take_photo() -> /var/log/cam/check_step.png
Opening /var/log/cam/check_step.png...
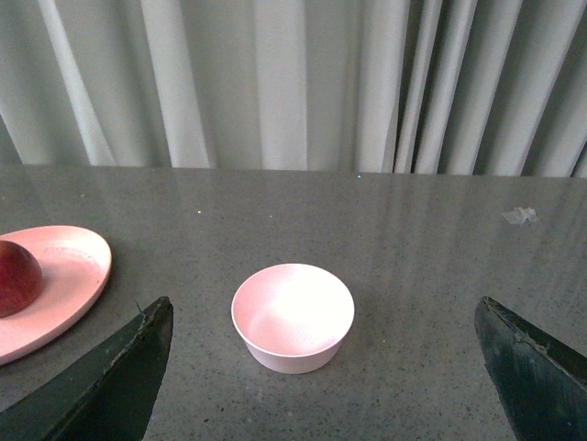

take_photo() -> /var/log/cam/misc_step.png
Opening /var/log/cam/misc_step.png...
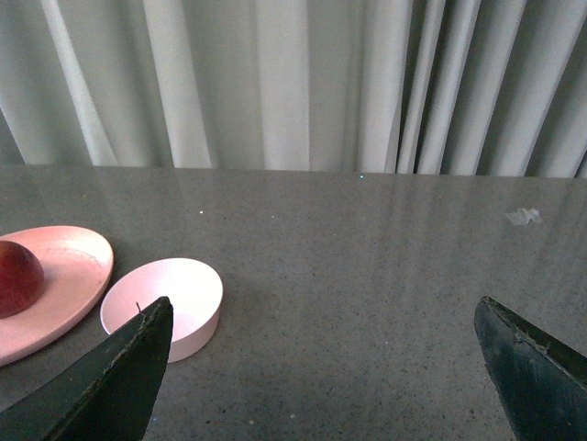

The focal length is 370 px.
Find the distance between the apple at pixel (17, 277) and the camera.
Roughly 38.8 centimetres.

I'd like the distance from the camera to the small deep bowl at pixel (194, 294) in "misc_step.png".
Roughly 41.7 centimetres.

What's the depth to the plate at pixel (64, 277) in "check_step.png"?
Roughly 45.2 centimetres.

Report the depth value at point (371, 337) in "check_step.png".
Roughly 38.3 centimetres.

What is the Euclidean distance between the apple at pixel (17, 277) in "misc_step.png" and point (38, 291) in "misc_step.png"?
Roughly 3.3 centimetres.

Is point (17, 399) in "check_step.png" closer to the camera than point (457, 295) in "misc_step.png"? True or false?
True.

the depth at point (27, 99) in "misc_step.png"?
Roughly 69.9 centimetres.

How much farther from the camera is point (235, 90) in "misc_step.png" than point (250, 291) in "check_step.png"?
26.8 centimetres.

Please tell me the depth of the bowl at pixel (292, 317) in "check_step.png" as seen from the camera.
Roughly 40.2 centimetres.

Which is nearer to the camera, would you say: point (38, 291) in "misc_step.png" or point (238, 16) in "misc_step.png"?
Point (38, 291) in "misc_step.png".

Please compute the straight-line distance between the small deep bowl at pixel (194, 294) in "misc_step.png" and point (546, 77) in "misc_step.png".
Roughly 62.5 centimetres.

